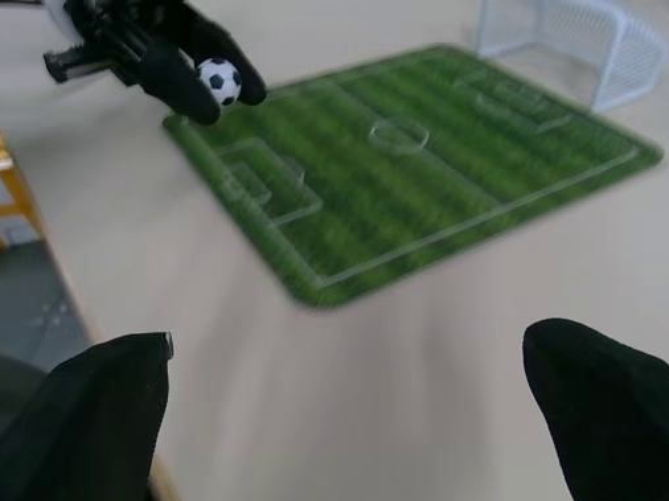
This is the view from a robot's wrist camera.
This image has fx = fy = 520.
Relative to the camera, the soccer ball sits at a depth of 24.8 cm.
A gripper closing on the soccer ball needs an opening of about 2.2 cm.
